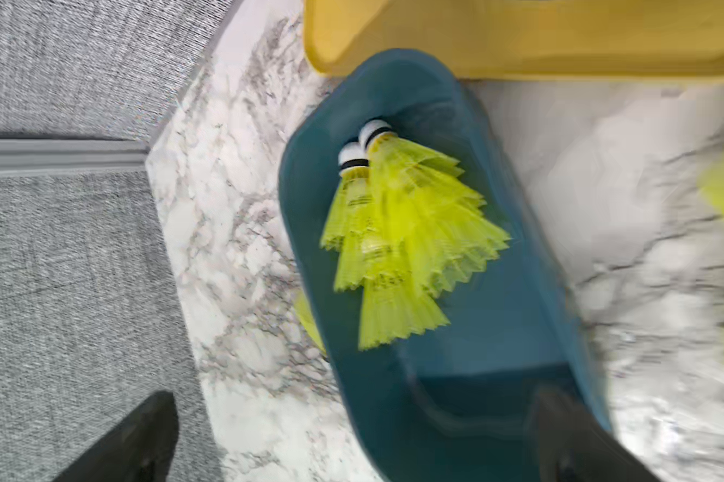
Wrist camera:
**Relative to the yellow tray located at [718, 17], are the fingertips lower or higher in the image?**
lower

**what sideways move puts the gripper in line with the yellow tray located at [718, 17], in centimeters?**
16.1 cm to the right

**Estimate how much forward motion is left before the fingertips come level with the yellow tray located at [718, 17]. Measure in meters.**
0.118 m

